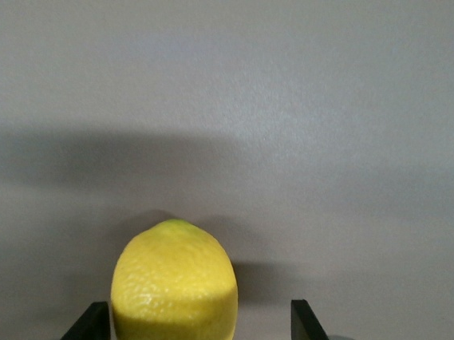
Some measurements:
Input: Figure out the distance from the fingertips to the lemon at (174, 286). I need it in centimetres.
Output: 4.0 centimetres
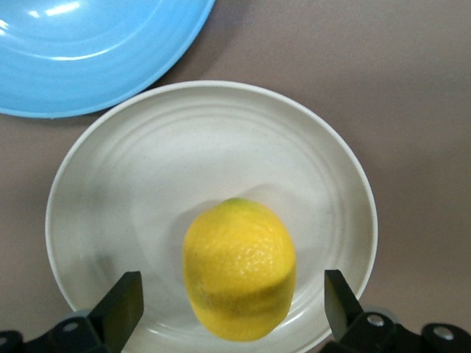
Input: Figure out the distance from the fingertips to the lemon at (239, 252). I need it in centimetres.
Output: 1.2 centimetres
